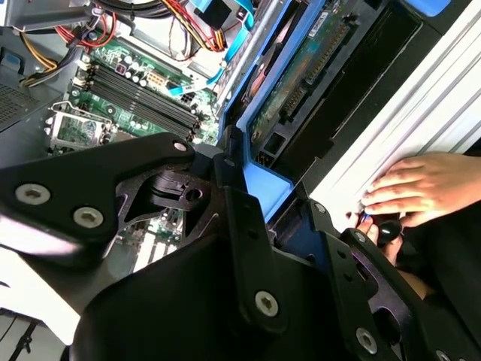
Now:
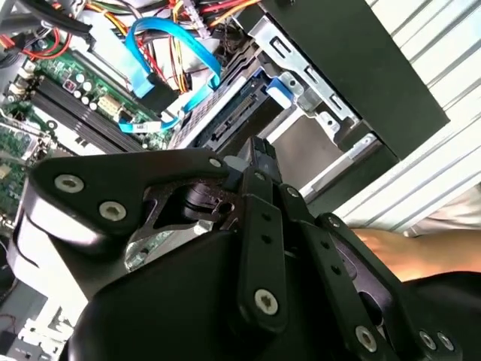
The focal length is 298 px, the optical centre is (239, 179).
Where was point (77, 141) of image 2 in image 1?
[134, 120]
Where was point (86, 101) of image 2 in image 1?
[136, 80]
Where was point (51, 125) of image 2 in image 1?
[110, 110]
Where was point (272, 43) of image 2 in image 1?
out of view
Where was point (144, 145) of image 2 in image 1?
[192, 111]
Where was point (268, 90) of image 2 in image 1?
out of view
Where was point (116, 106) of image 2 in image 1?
[163, 78]
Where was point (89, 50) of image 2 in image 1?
[130, 34]
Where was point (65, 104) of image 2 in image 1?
[118, 87]
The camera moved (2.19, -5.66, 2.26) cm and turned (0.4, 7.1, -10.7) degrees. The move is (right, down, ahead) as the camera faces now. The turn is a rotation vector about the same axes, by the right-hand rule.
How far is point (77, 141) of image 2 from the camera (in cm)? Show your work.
Same point in image 1: (134, 120)
Lens distortion: small
Corrected for the turn = (134, 120) rotated by (-0.4, -7.1, 10.7) degrees = (104, 96)
Parallax in y = 96 - 141 = -45 px
Pixels from centre = 96 - 179 = -83 px
Depth = (focal length * move down - pixels from centre * move ahead) / parallax = (298 * (-5.66) - (-83) * 2.26) / (-45) = (-1686.68 - (-187.58)) / (-45) = -1499.1 / (-45) = 33.3 cm
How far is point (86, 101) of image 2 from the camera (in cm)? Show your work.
Same point in image 1: (136, 80)
Lens distortion: small
Corrected for the turn = (136, 80) rotated by (-0.4, -7.1, 10.7) degrees = (115, 56)
Parallax in y = 56 - 101 = -45 px
Pixels from centre = 56 - 179 = -123 px
Depth = (focal length * move down - pixels from centre * move ahead) / parallax = (298 * (-5.66) - (-123) * 2.26) / (-45) = (-1686.68 - (-277.98)) / (-45) = -1408.7 / (-45) = 31.3 cm
